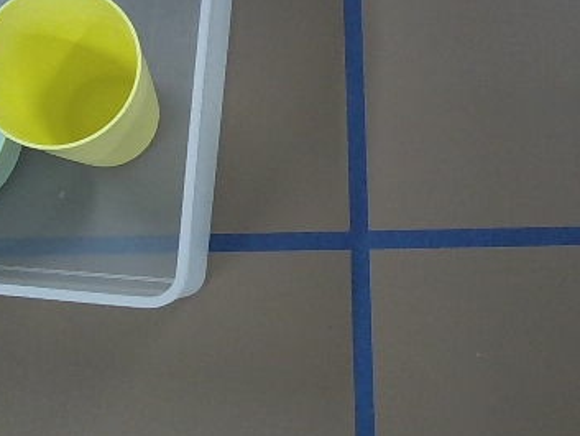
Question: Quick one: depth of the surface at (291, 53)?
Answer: 42.5cm.

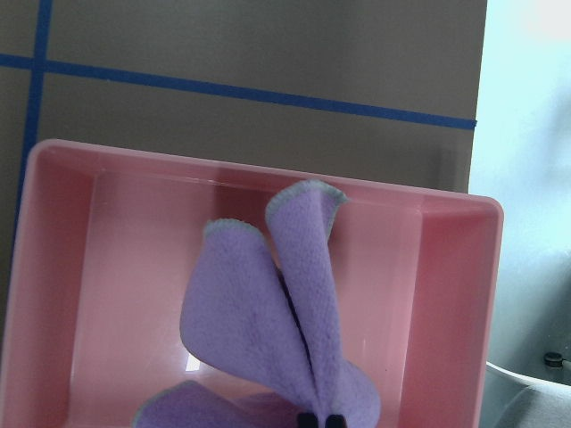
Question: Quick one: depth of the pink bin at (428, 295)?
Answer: 37.7cm.

